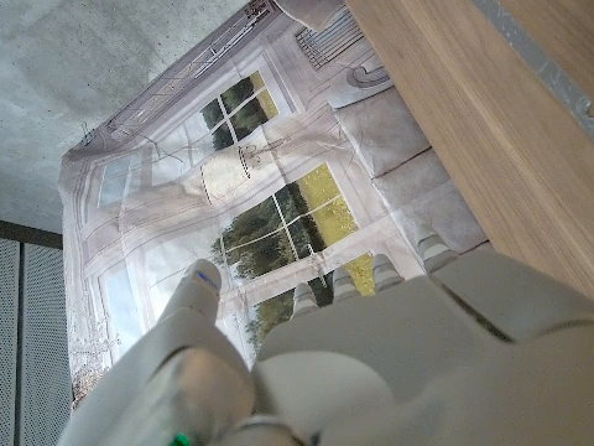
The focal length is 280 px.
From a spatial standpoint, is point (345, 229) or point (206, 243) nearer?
point (345, 229)

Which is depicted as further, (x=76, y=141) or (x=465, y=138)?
(x=76, y=141)

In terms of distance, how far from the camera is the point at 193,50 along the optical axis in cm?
82.6

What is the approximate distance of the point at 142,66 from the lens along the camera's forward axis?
946mm

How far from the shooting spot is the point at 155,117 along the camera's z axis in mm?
847

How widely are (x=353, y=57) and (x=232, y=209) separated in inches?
16.64

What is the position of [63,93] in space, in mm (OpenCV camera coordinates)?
(-751, -384, 938)

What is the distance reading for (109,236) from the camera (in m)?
0.652

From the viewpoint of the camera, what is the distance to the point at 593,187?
21.4 centimetres

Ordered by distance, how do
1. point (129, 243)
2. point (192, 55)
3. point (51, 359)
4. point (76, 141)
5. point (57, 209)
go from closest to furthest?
point (129, 243) → point (192, 55) → point (76, 141) → point (51, 359) → point (57, 209)

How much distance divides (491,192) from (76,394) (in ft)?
2.826

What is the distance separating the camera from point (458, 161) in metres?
0.419

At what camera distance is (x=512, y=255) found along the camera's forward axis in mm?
376

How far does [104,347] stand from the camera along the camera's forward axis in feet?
1.914

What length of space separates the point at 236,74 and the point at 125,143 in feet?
1.307

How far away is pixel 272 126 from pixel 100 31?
0.604 metres

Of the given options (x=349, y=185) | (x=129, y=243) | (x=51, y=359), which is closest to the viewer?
(x=349, y=185)

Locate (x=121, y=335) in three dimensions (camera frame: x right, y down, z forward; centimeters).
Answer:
(-35.2, 20.8, 56.9)

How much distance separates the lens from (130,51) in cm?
89.8

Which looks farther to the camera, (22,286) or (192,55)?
(22,286)

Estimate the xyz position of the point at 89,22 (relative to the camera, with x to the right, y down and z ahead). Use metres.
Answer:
(-0.575, -0.511, 0.808)

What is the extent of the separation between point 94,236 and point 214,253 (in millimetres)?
340

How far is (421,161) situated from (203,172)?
0.490 m
